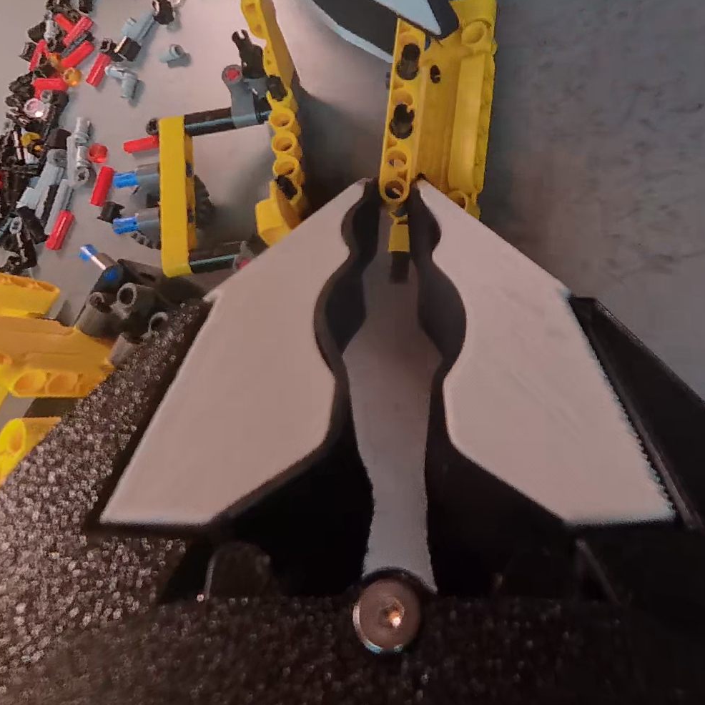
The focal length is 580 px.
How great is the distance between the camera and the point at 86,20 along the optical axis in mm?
243

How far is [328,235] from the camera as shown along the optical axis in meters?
0.11

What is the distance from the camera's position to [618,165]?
13.7 centimetres

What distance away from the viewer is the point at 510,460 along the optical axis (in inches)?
2.86

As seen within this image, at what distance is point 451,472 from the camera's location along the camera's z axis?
78 mm

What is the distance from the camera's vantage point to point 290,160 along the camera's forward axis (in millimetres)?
159

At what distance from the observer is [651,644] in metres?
0.05

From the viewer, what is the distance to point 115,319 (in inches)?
6.61

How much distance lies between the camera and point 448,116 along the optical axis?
0.15m
